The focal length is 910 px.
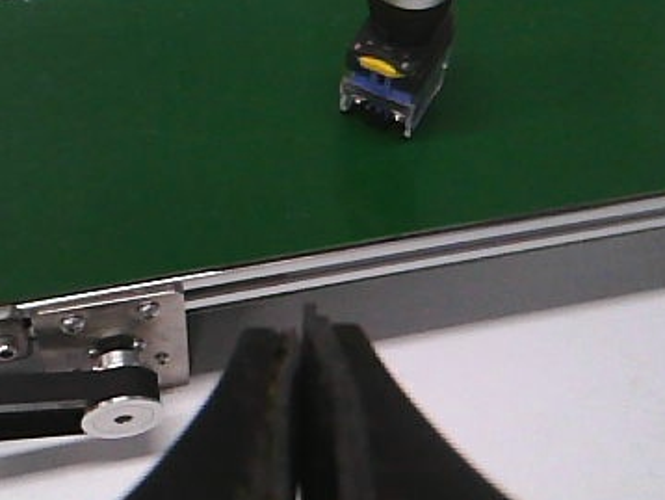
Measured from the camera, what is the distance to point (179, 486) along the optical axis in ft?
0.26

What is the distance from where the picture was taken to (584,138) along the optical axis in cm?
34.5

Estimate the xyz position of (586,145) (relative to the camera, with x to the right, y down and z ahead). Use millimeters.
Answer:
(95, -39, 343)

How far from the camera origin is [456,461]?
86mm

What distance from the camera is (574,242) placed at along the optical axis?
343 millimetres

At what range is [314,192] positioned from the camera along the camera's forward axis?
0.32m

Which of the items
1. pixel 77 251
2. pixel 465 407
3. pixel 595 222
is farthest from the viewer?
pixel 465 407

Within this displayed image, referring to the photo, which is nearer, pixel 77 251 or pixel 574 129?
pixel 77 251

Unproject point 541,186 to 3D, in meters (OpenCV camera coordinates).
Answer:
(0.075, -0.023, 0.330)

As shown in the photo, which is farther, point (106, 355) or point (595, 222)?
point (595, 222)

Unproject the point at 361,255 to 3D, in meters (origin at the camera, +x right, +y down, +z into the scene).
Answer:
(0.010, 0.002, 0.315)

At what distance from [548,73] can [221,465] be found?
30.8cm

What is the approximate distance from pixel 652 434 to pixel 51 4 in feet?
0.96

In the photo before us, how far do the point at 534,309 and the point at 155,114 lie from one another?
0.17 metres

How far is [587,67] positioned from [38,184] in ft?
0.71

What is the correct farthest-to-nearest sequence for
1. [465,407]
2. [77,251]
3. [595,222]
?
[465,407] → [595,222] → [77,251]

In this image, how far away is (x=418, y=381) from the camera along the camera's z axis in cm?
36.5

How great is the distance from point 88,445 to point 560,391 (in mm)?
181

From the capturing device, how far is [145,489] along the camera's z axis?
0.08m

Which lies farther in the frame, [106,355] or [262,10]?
[262,10]

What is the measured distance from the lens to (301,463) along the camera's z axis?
114 mm

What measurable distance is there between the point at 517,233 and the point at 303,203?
7.7cm

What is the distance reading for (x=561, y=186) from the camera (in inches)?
13.04
